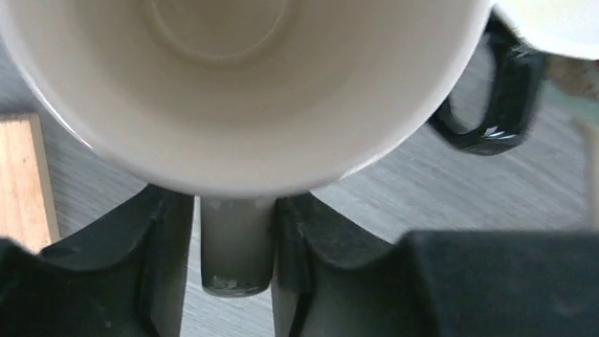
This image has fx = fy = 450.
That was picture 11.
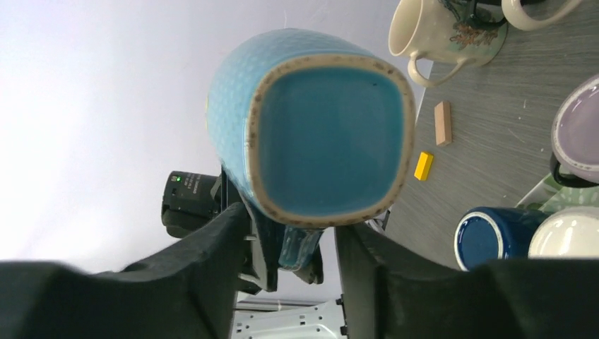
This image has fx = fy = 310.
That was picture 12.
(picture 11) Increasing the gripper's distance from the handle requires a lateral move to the left.
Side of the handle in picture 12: right.
